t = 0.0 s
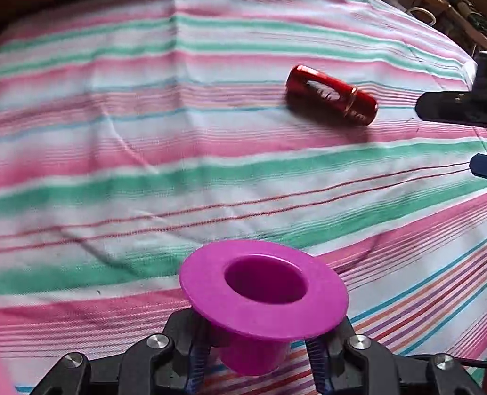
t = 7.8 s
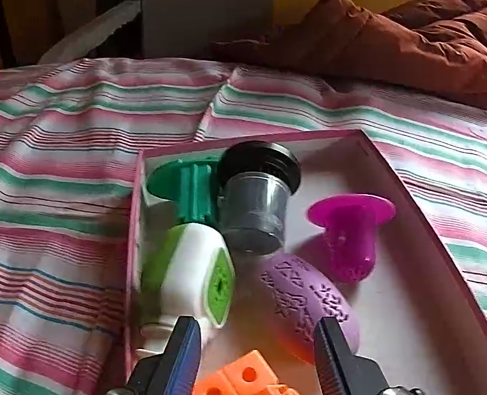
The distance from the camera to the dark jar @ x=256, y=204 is 9 inches.
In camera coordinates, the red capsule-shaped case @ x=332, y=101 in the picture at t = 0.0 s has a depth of 8 inches.
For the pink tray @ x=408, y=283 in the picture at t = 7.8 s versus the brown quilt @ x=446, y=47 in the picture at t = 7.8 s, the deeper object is the brown quilt.
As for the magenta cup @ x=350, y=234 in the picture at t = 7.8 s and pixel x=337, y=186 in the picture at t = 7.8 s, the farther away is pixel x=337, y=186 in the picture at t = 7.8 s.
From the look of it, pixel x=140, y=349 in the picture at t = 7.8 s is 6 inches from the camera.
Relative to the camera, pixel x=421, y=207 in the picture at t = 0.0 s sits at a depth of 7 inches.
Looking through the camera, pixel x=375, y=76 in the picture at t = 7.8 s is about 17 inches away.
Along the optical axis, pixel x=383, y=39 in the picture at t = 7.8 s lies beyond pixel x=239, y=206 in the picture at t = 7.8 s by 7 inches.
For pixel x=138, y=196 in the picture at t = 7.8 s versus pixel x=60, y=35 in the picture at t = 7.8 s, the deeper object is pixel x=60, y=35 in the picture at t = 7.8 s.
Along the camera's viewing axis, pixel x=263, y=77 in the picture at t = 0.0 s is 8 inches out.
